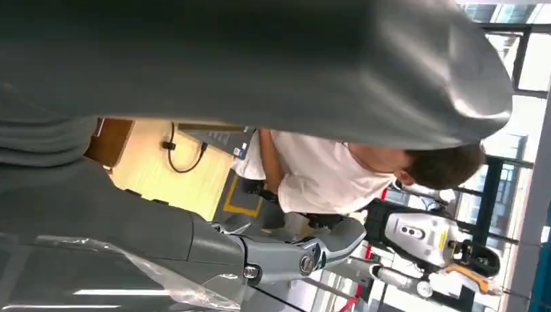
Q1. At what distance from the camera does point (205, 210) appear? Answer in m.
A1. 0.688

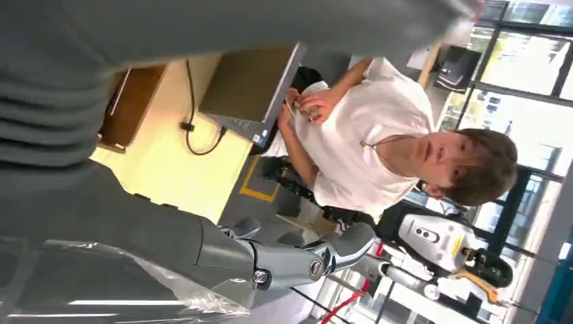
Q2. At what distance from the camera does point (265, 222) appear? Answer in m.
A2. 2.455

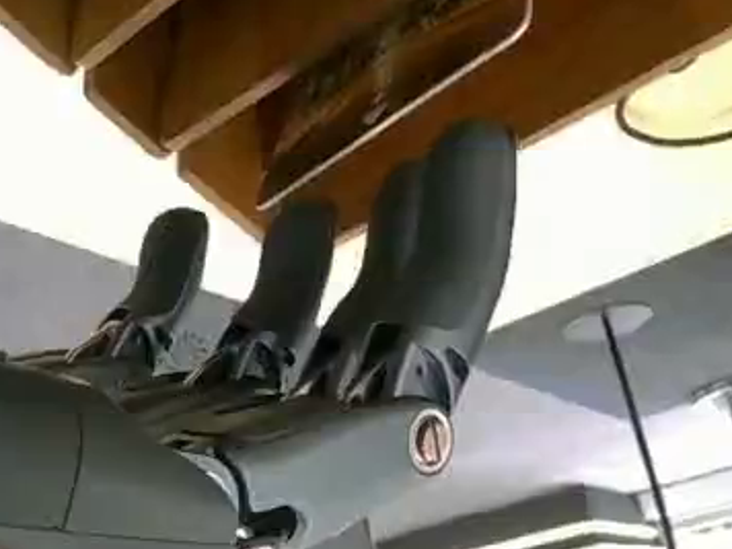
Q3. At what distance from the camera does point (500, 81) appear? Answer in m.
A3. 0.180

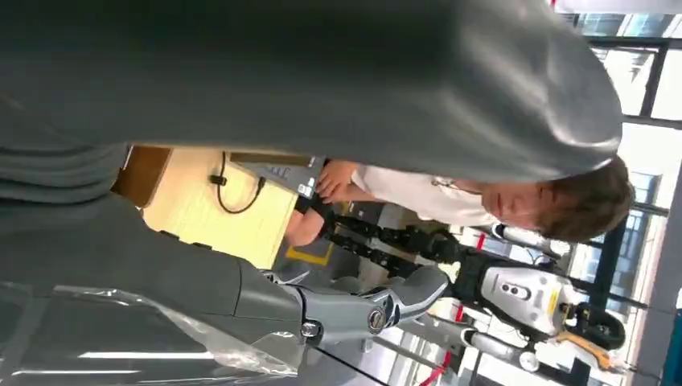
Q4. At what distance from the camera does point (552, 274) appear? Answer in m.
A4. 1.536

